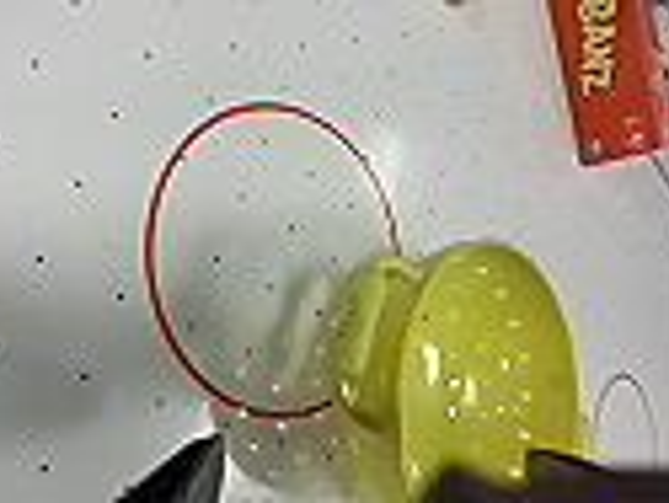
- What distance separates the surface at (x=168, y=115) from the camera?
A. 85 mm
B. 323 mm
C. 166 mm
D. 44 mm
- C.
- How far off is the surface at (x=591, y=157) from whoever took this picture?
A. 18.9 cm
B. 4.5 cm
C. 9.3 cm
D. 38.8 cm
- D.
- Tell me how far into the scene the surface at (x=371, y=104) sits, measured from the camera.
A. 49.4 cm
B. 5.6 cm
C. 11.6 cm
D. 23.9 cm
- D.
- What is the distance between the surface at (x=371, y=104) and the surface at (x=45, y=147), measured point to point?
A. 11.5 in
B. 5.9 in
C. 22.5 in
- B.
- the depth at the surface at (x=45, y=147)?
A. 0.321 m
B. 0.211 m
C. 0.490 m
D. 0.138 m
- D.
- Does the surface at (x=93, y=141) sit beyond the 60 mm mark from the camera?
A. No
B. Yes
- B.
